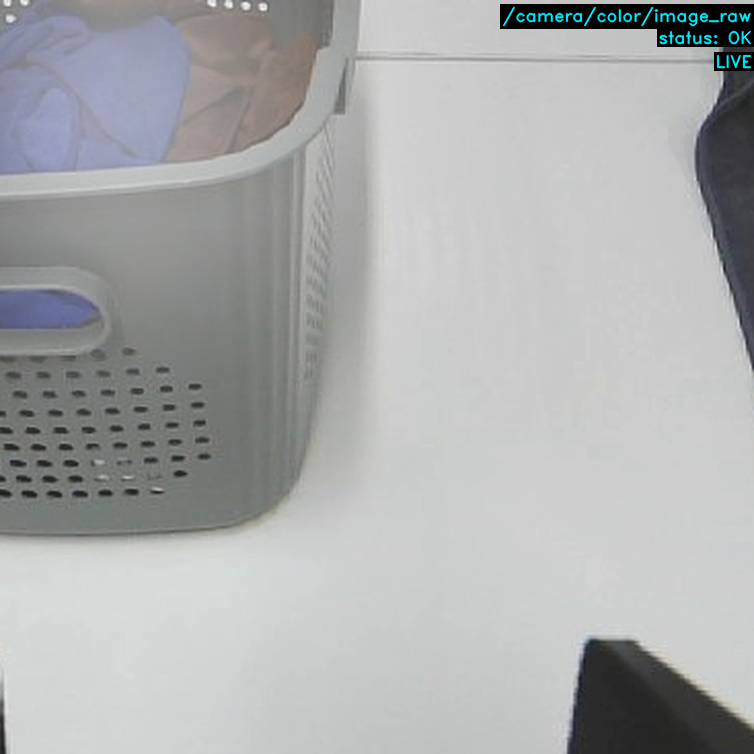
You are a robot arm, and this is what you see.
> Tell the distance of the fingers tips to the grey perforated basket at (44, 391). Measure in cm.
Around 25.6 cm.
